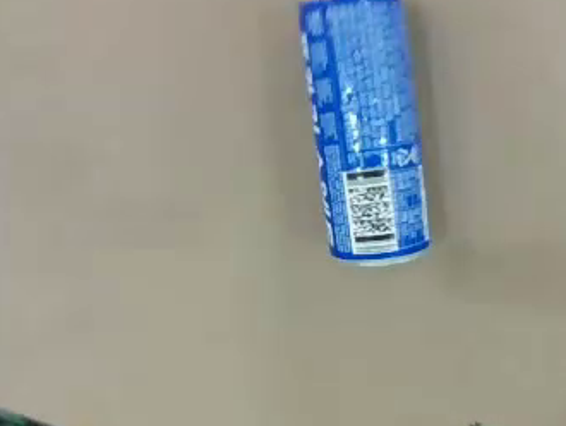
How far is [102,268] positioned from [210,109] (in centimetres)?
14.5

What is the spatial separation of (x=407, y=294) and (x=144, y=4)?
0.246m

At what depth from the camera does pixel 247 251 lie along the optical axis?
0.381m

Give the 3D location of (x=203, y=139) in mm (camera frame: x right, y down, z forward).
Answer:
(-50, -46, 379)

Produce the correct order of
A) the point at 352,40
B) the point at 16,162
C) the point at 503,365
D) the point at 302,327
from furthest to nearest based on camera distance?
1. the point at 16,162
2. the point at 302,327
3. the point at 503,365
4. the point at 352,40

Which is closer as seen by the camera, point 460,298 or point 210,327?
point 460,298

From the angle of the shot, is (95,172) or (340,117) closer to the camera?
(340,117)

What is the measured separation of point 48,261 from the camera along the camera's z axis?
450mm

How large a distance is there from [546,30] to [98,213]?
311 mm

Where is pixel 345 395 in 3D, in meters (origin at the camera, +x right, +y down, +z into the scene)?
(0.039, 0.114, 0.372)

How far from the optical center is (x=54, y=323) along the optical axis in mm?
460

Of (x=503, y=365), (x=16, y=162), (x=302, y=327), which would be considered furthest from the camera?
(x=16, y=162)

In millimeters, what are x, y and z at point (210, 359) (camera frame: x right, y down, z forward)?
(-50, 99, 407)

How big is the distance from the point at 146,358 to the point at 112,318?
0.039 meters

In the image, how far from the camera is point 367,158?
291 millimetres

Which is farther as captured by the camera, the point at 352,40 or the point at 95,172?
the point at 95,172

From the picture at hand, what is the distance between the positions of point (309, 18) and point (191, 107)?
4.57 inches

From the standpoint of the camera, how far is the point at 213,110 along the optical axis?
1.226 ft

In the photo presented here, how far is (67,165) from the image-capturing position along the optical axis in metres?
0.425

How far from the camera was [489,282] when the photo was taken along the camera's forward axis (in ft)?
1.069

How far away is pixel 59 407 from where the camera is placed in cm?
47.7

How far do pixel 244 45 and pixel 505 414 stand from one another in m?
0.268

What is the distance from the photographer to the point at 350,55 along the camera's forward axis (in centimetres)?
28.5
